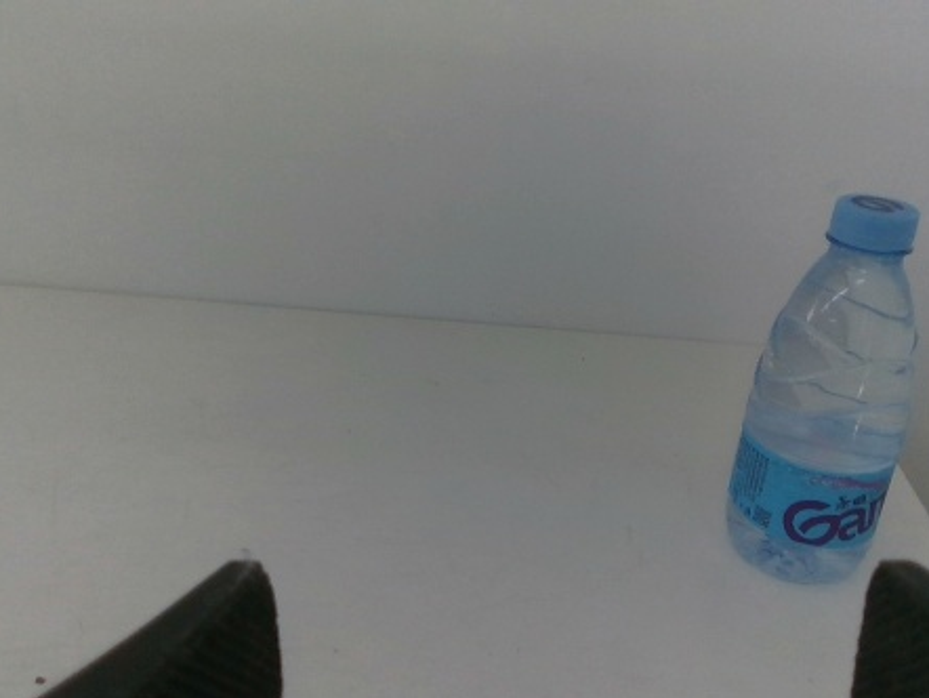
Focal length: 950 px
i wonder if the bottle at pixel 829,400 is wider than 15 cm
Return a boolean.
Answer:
False
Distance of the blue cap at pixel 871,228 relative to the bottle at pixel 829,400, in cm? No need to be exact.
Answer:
The straight-line distance between the bottle at pixel 829,400 and the blue cap at pixel 871,228 is 7 cm.
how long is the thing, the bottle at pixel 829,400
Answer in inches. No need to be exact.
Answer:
In real life, the bottle at pixel 829,400 is about 6 in long.
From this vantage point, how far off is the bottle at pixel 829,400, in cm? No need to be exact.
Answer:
The camera is separated from the bottle at pixel 829,400 by 37 cm.
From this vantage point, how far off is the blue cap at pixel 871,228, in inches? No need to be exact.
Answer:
Relative to the camera, the blue cap at pixel 871,228 sits at a depth of 13 in.
